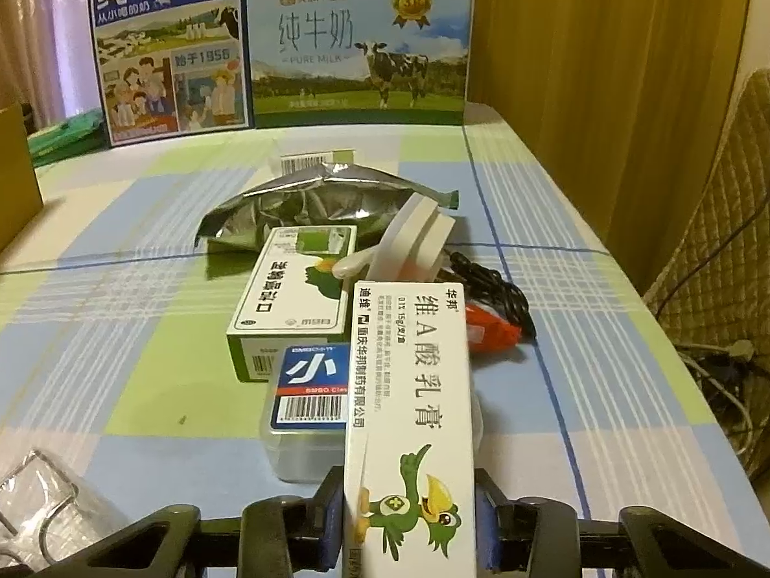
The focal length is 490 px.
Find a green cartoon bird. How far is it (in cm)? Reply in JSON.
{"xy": [396, 513], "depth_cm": 12.3}
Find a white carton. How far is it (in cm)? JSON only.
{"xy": [410, 554], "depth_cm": 11.7}
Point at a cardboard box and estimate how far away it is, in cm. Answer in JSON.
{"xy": [291, 302], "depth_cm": 24.1}
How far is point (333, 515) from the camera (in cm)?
10.5
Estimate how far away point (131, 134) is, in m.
0.546
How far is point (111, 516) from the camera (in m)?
0.175
